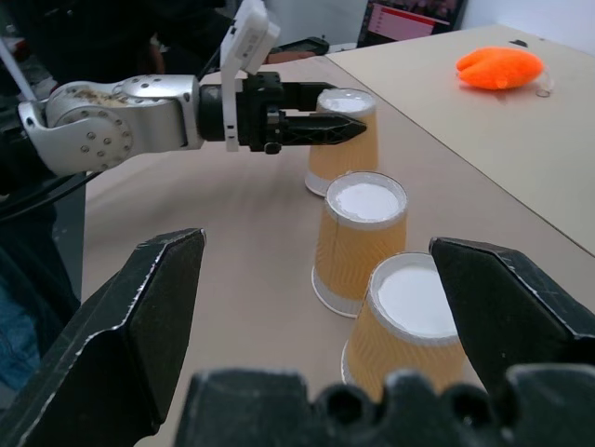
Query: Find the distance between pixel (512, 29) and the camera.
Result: 0.728 m
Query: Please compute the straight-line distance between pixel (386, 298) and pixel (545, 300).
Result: 0.115 m
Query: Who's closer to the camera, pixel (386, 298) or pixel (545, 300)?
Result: Pixel (545, 300)
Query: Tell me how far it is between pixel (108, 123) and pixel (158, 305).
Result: 0.252 m
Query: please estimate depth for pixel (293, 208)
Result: 0.355 m
